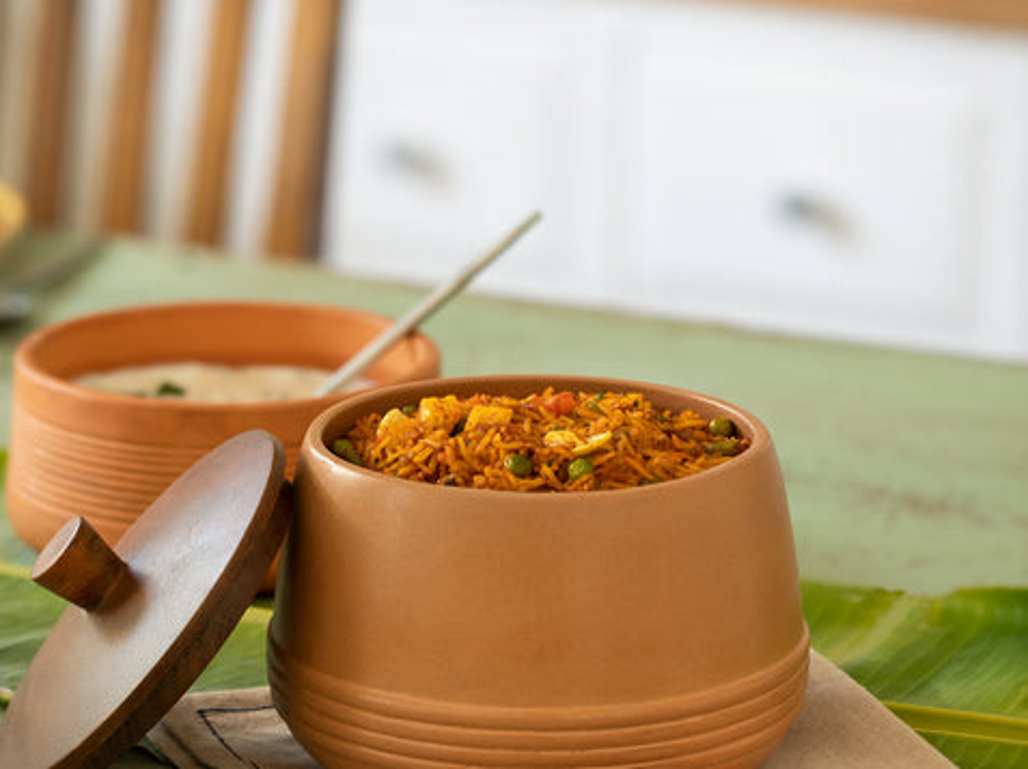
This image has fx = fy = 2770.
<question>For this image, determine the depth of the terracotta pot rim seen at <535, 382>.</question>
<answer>98.5 cm</answer>
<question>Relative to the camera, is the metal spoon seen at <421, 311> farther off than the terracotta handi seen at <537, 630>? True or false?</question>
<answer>true</answer>
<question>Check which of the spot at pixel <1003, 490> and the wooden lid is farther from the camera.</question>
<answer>the spot at pixel <1003, 490></answer>
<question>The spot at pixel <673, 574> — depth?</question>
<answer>87.5 cm</answer>
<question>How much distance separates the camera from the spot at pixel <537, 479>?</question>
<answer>90.0 cm</answer>
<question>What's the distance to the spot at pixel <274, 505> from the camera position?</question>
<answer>90.8 cm</answer>
